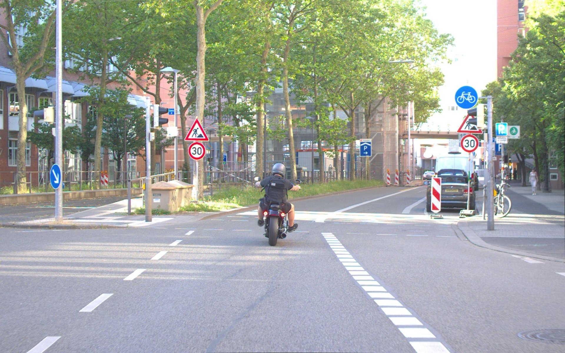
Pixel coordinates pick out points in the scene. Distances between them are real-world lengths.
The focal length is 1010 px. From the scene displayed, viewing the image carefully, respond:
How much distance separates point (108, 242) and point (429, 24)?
6261 cm

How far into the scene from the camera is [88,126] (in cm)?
7734

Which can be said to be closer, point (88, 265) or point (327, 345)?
point (327, 345)

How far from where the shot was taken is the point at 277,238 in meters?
18.5

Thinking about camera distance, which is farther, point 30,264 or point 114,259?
point 114,259

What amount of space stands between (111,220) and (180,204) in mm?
3296

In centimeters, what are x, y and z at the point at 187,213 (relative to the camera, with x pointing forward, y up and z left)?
(2970, -118, 274)

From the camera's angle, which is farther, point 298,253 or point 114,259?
point 298,253

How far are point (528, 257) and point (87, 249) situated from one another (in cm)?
773

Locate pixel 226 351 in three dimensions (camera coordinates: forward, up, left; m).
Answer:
(8.04, -1.41, 0.43)

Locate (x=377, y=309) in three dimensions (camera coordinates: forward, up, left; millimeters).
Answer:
(10400, -1400, -1005)

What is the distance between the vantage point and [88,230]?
22.6 meters

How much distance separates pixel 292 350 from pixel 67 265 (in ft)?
25.2

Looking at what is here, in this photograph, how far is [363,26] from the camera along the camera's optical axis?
181ft

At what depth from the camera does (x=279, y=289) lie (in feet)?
40.5

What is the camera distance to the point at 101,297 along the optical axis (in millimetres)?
11203

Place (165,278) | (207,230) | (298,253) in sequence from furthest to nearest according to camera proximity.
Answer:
1. (207,230)
2. (298,253)
3. (165,278)

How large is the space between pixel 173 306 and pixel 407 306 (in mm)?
2459

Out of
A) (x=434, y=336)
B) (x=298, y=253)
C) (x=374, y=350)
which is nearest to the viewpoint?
(x=374, y=350)

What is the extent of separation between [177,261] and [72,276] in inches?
105

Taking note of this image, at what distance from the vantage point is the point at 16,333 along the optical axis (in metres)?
8.80

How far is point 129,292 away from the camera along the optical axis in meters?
11.6

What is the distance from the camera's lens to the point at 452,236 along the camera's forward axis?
2309 centimetres
